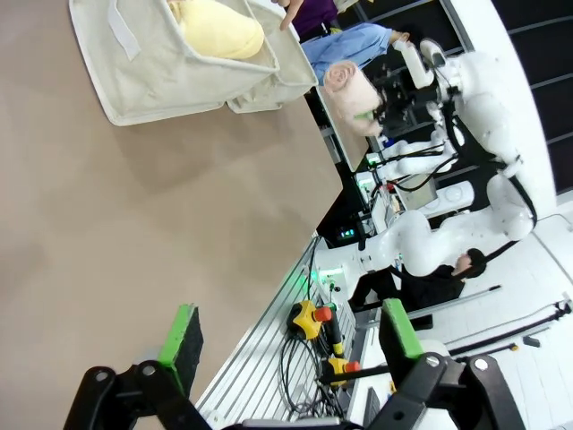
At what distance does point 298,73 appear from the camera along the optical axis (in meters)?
0.789

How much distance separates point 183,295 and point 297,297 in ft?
1.889

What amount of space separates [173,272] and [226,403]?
32.6cm

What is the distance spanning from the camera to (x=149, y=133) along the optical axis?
387 mm

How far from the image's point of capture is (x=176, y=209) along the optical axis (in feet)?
1.300

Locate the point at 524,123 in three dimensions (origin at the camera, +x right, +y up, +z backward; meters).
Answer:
(2.982, 1.214, -3.165)

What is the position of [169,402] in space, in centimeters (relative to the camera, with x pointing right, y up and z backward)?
(-3.4, -5.4, -8.1)

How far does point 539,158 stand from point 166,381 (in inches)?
180.19

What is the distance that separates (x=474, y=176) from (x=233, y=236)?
4.456m

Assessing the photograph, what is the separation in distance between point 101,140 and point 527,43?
4.623 metres

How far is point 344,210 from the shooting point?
2.080 metres

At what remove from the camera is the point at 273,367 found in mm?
694

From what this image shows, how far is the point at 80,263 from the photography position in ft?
0.838

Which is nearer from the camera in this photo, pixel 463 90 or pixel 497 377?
pixel 497 377

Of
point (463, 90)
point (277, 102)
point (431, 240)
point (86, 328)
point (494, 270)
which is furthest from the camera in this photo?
point (494, 270)

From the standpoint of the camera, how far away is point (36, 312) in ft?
0.661

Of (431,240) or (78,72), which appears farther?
(431,240)

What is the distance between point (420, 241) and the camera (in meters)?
0.868

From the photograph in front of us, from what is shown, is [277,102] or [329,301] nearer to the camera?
[277,102]

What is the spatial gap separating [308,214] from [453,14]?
13.184ft

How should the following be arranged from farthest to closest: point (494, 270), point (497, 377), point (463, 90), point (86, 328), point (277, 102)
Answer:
1. point (494, 270)
2. point (277, 102)
3. point (463, 90)
4. point (86, 328)
5. point (497, 377)

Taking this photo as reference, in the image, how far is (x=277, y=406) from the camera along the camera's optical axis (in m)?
0.650

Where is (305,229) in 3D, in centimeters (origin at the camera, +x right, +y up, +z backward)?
(4.5, -2.2, -73.9)
